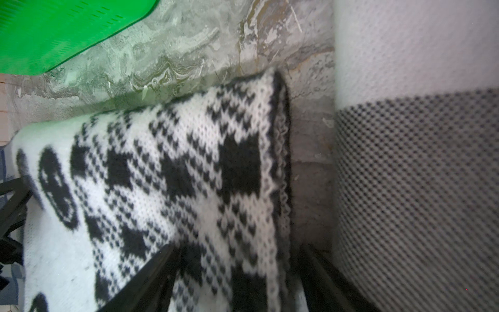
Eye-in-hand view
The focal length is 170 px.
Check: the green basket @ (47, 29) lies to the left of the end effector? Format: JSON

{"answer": true}

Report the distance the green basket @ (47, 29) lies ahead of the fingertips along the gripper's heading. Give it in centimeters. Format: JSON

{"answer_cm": 12.3}

